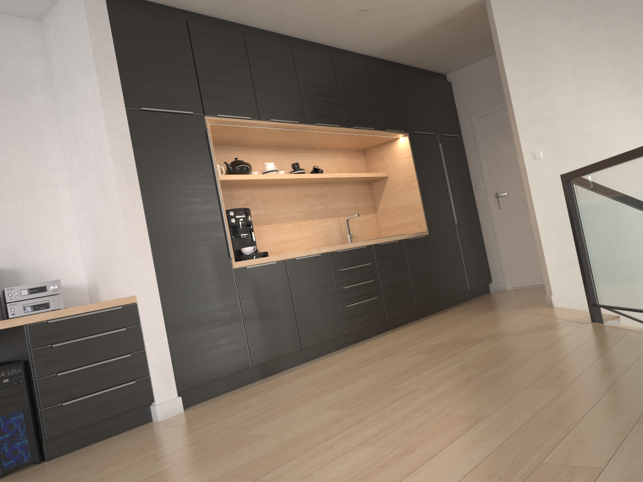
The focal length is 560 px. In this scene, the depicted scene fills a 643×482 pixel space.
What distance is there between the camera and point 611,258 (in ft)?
11.0

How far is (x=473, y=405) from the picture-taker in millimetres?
2400

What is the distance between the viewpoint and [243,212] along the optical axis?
4157mm

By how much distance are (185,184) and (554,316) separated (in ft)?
9.34

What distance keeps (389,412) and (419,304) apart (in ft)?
9.82

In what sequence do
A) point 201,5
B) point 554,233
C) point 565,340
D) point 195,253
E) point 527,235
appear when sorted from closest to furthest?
1. point 565,340
2. point 195,253
3. point 201,5
4. point 554,233
5. point 527,235

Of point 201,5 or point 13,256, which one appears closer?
point 13,256

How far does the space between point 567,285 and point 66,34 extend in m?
4.20

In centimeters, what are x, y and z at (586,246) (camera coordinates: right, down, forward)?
(173, 3, 363)

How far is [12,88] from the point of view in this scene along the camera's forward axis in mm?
3565

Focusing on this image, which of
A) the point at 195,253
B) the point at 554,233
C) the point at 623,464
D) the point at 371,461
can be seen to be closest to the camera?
the point at 623,464

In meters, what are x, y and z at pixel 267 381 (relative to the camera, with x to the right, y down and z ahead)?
(-0.37, 0.97, 3.81)

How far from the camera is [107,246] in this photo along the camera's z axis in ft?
11.4

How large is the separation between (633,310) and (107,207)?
10.5 feet

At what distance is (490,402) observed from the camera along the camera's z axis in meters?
2.39

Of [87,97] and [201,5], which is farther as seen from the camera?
[201,5]

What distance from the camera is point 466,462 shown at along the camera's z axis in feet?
5.94

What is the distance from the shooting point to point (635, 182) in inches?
118

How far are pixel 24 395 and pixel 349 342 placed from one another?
8.40ft

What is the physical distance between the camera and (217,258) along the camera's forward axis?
3777 mm

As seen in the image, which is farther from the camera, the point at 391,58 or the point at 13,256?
the point at 391,58

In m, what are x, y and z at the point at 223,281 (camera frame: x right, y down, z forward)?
(-0.67, 0.27, 3.78)

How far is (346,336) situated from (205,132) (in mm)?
2029
